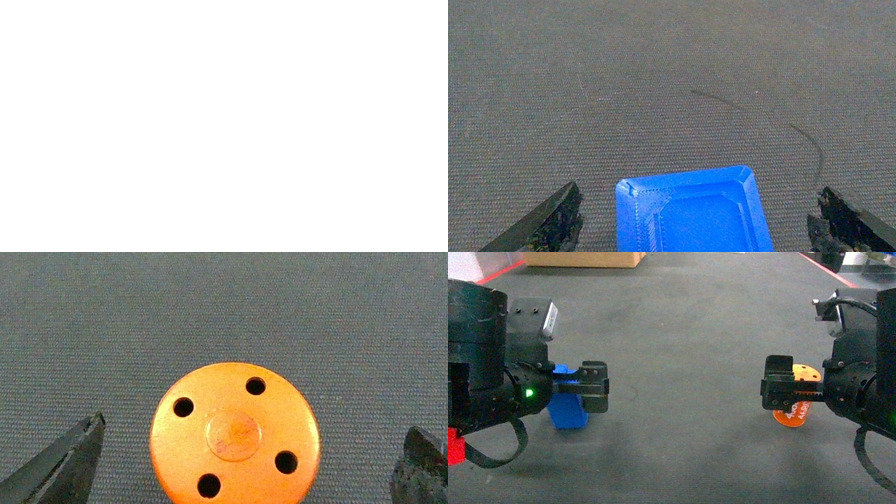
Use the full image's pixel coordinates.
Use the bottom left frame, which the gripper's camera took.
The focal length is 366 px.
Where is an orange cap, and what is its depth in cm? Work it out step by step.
Location: (235, 450)
Edge pixels: (175, 503), (294, 388)
Size in pixels = √((294 − 175)² + (503 − 388)²) = 165 px
Real size ≈ 4.3 cm
Depth = focal length × real size ÷ size in pixels = 366 × 4.3 ÷ 165 = 9.5 cm
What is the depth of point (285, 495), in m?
0.09
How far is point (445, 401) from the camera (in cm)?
18.3
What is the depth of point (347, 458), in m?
0.17
